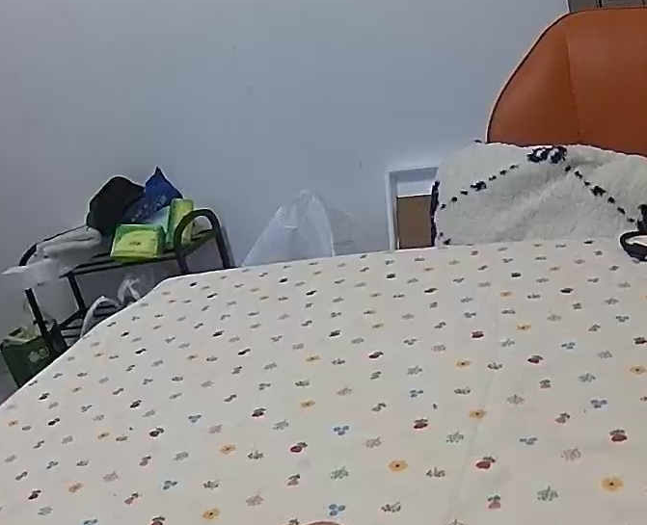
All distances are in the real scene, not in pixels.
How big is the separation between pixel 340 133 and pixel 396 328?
1.43 m

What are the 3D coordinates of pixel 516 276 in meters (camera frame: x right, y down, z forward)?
(0.121, 0.007, 0.447)

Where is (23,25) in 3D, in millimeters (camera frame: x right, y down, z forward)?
(-917, -759, 1998)

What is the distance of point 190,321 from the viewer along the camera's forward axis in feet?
1.66

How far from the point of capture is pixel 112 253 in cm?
188.2

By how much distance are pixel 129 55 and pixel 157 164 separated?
0.33m

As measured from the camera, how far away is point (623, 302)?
37.9cm

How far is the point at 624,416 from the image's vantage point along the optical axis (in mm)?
277

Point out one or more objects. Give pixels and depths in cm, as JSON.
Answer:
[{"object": "white patterned cushion", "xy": [606, 196], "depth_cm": 77.7}]

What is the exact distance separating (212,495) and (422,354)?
5.33 inches

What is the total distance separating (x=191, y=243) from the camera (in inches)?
74.60

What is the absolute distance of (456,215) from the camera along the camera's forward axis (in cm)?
87.9

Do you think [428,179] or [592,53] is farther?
[428,179]

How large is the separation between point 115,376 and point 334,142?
1.42 meters

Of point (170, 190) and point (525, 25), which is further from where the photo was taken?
point (170, 190)

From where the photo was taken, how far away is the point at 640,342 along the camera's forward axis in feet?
1.09

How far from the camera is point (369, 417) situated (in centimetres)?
32.6
